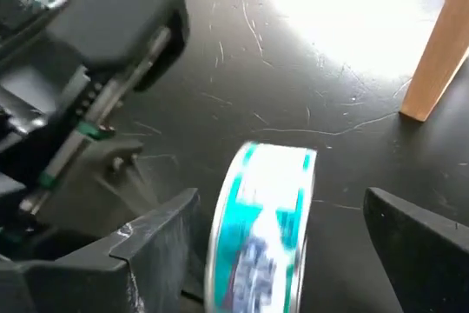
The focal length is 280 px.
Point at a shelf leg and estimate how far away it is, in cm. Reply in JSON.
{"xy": [445, 61], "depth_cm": 15.7}
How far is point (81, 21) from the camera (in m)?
0.091
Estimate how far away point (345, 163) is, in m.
0.196
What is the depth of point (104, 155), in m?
0.108
